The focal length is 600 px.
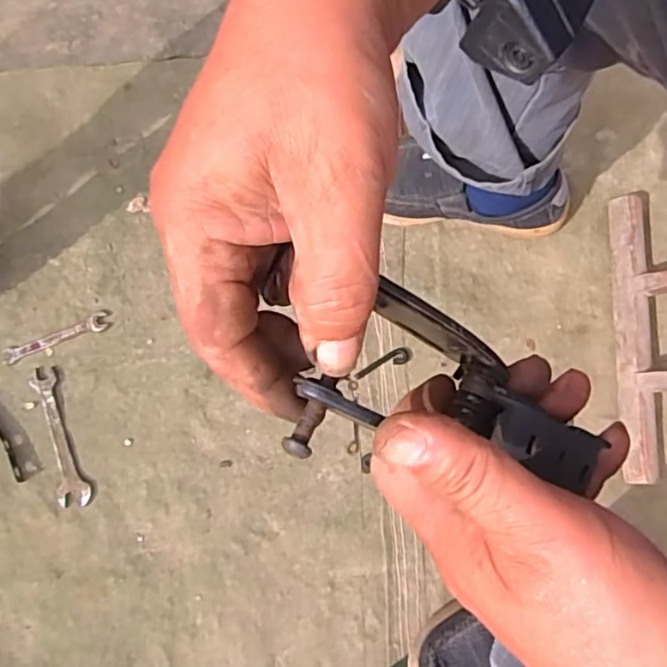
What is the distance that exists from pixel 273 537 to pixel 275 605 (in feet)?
0.214

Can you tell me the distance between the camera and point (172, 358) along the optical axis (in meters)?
0.657

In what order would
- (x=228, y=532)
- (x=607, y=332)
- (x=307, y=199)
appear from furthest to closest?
1. (x=607, y=332)
2. (x=228, y=532)
3. (x=307, y=199)

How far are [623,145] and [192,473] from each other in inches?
24.33

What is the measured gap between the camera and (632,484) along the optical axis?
0.644m

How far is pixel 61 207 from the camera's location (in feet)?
2.289

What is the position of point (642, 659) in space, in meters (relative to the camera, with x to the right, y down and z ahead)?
(0.085, 0.089, 0.165)

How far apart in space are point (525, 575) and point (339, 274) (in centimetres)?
10.2

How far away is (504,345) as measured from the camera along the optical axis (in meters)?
0.688

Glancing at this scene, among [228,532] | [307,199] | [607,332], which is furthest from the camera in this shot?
[607,332]

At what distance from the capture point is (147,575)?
0.605 metres

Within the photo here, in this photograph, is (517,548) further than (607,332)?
No

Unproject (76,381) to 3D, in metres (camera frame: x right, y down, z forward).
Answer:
(-0.275, 0.052, 0.647)

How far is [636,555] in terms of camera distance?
0.172 meters

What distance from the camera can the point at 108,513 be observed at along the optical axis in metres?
0.617

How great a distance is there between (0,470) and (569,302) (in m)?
0.644

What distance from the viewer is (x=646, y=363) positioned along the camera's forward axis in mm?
649

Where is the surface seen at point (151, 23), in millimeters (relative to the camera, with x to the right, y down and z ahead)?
(-229, -390, 759)

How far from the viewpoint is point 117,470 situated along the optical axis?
62.6 centimetres

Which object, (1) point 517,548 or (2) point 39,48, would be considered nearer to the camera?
(1) point 517,548

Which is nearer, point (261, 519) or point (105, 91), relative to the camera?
point (261, 519)

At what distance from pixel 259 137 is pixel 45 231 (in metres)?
0.613

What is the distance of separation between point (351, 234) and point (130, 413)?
1.755 ft
